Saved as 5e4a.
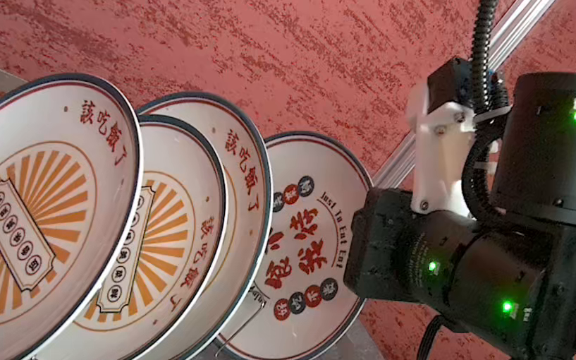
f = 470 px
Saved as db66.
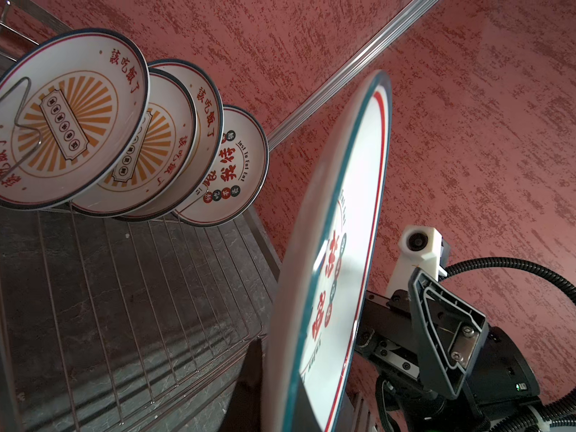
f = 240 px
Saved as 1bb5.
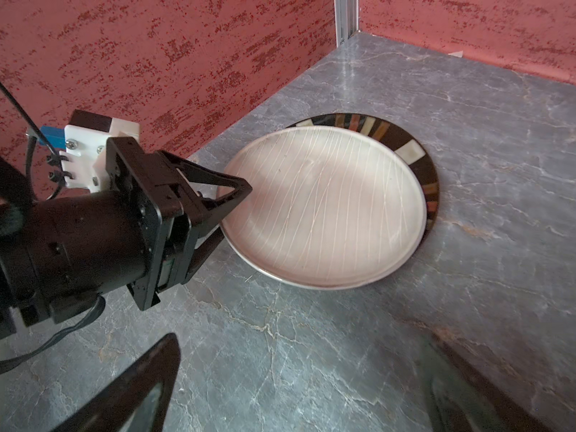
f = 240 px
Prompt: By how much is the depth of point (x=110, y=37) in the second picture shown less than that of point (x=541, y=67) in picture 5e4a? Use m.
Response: 0.526 metres.

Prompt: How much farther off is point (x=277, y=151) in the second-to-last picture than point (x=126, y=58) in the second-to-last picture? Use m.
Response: 0.620 metres.

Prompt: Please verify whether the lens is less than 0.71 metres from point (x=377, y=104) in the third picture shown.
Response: Yes.

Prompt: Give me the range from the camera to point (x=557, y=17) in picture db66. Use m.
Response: 0.604 metres.

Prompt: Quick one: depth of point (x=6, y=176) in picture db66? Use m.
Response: 0.182 metres.

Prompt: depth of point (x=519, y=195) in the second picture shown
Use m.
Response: 0.594 metres.

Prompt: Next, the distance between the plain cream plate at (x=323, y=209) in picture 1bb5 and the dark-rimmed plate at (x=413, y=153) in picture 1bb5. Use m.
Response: 0.121 metres.

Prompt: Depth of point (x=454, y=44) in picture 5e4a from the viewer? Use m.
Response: 0.765 metres.

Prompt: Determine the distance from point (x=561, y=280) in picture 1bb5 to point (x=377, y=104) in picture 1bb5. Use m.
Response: 0.278 metres.

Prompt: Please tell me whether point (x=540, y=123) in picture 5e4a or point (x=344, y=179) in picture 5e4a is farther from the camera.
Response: Point (x=344, y=179) in picture 5e4a.

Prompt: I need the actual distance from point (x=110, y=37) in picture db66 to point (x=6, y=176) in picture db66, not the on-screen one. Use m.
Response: 0.153 metres.

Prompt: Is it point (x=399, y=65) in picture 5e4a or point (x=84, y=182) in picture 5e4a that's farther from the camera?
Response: Point (x=399, y=65) in picture 5e4a.

